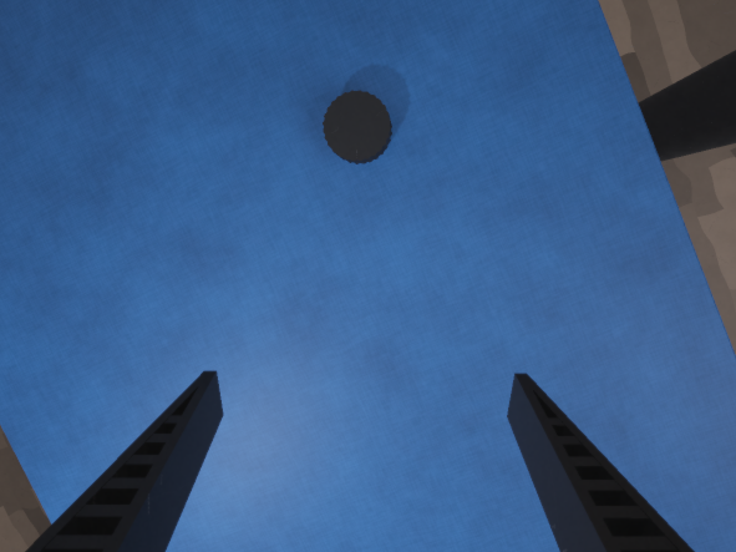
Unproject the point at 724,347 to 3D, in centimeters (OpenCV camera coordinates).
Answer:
(27.4, 5.4, 32.9)

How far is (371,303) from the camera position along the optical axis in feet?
1.17

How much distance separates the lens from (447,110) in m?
0.33

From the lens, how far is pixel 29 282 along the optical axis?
1.282 feet

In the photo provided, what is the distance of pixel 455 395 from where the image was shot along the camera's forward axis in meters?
0.36

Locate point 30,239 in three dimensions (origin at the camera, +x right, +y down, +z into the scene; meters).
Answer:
(-0.296, -0.032, 0.385)

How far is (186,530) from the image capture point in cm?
40.4

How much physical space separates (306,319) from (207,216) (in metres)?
0.12

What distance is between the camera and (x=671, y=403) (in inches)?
13.32

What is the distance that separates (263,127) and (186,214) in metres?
0.10

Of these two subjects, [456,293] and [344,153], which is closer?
[344,153]

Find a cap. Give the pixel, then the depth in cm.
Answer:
[358, 127], 32.2 cm

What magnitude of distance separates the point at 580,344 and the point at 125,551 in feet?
1.13

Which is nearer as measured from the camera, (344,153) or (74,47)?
(344,153)

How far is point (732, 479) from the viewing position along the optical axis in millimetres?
340

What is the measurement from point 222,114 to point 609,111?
0.983ft

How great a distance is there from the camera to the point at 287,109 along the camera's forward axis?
13.57 inches
